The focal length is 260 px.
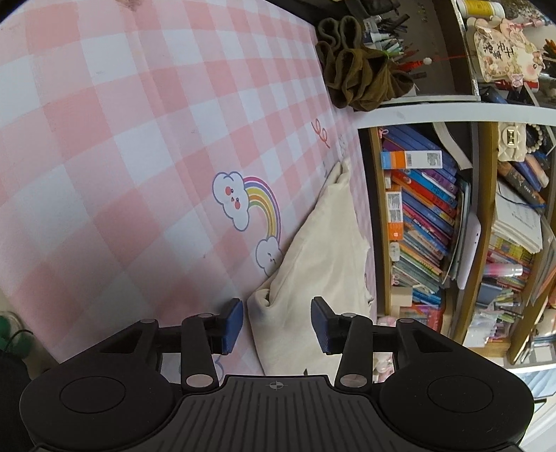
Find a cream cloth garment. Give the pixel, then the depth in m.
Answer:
(319, 258), 0.250 m

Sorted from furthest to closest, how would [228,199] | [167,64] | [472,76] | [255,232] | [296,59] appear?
[472,76]
[296,59]
[255,232]
[228,199]
[167,64]

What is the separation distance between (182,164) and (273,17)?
216 mm

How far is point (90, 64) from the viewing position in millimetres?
75

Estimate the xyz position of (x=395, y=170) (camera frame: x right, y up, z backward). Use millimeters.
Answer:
(300, 144, -619)

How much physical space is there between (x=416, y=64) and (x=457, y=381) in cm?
60.4

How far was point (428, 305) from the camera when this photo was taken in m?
0.761

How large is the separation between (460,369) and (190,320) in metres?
0.097

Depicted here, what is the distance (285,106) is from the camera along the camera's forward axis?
9.14 inches

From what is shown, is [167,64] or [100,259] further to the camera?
[167,64]

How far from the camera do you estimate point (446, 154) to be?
55.1cm

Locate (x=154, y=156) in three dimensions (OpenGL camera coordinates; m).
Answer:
(-0.058, 0.033, -0.112)

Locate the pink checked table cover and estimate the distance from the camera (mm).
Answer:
[118, 138], 94 mm

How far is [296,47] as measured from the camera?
265mm

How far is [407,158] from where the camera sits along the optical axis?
529mm

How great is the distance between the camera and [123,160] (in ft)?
0.318

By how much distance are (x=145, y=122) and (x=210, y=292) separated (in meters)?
0.097

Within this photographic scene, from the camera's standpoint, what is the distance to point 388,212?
0.628 metres

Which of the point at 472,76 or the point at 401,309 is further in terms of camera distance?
the point at 401,309

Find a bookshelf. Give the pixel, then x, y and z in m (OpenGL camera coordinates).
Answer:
(424, 223), at (0.408, 0.013, -0.657)
